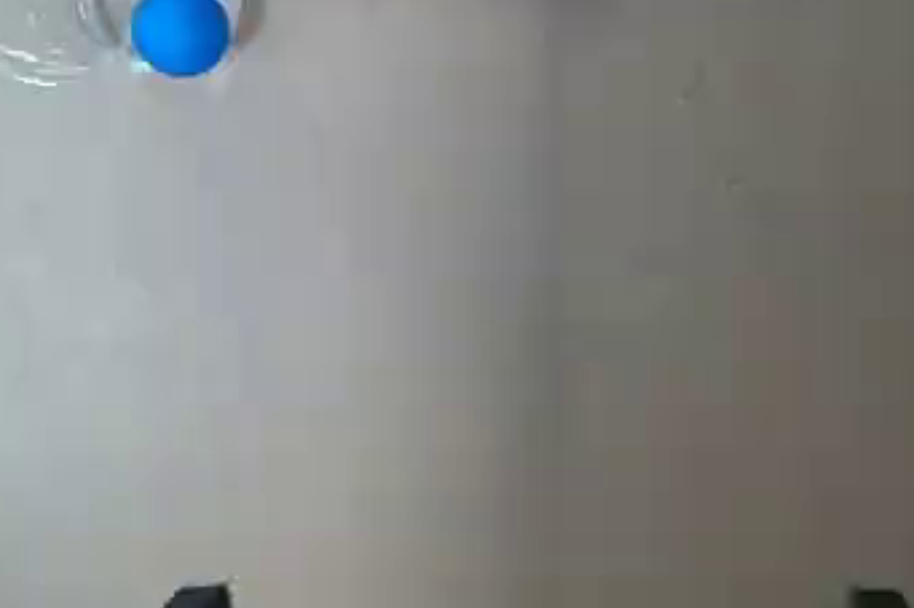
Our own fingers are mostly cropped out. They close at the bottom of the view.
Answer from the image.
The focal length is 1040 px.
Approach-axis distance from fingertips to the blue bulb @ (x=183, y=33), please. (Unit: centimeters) 30.6cm
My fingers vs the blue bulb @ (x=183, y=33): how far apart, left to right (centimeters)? left by 17.6cm
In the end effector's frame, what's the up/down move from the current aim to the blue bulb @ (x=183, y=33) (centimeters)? up by 10.8cm
